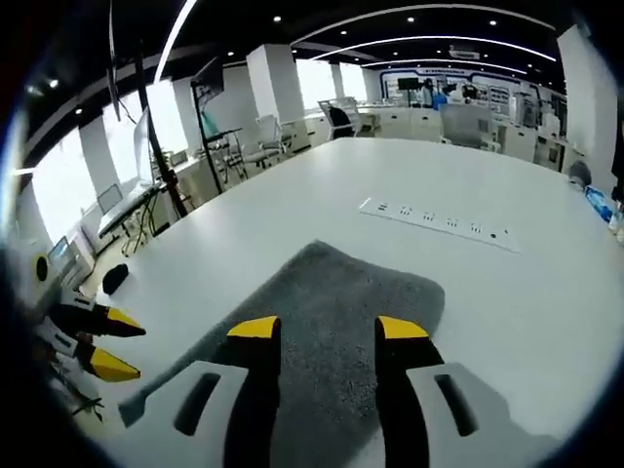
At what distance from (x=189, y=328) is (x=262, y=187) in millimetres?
426

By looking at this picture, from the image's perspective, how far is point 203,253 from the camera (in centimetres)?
33.7

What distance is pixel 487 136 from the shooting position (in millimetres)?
1468

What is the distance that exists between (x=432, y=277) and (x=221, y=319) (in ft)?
0.831

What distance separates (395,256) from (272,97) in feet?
14.506

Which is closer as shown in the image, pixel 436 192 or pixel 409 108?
pixel 436 192

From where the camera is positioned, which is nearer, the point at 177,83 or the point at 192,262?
the point at 192,262

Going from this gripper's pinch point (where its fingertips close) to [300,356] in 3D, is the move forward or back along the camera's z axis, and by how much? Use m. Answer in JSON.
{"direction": "forward", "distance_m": 0.034}

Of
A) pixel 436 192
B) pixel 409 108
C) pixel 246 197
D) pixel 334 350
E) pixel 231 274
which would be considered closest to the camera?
pixel 334 350

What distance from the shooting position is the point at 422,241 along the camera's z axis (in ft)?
0.864

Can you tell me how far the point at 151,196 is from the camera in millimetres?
474

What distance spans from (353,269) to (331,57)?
7114 millimetres

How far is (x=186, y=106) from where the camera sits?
317.7 centimetres

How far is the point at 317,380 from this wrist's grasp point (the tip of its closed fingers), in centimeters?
7.5

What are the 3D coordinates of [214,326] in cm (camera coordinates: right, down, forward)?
(-12.9, 11.7, 20.2)

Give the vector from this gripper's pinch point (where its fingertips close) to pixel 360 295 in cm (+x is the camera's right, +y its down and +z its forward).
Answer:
(2.9, 1.7, 8.2)

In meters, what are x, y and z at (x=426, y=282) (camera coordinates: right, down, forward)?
(0.116, 0.060, 0.204)

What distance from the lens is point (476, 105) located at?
4.664 feet

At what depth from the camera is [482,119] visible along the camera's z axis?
1.441m

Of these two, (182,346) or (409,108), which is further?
(409,108)

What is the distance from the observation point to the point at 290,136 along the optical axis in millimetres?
3579

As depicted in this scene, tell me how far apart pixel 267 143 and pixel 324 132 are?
0.977 m

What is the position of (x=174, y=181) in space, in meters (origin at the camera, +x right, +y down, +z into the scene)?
(-0.565, -0.176, 0.630)

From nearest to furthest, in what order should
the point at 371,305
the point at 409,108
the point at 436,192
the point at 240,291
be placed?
the point at 371,305 → the point at 240,291 → the point at 436,192 → the point at 409,108

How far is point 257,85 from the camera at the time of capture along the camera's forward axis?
356.2 centimetres

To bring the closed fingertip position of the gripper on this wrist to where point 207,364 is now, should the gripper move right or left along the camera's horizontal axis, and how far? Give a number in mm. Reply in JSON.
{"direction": "left", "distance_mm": 53}

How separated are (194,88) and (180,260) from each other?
68.33 inches
